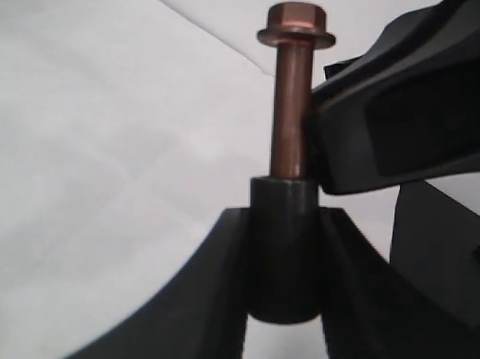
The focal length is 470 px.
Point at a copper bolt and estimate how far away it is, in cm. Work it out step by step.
Location: (294, 29)
Edge pixels: (296, 2), (296, 178)
Size in pixels = 178 - 2 = 176 px
Real size ~ 4.3 cm
Depth = focal length * real size / size in pixels = 470 * 4.3 / 176 = 11.5 cm
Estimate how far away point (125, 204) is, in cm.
44.9
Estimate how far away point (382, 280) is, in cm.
8.2
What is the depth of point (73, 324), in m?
0.347
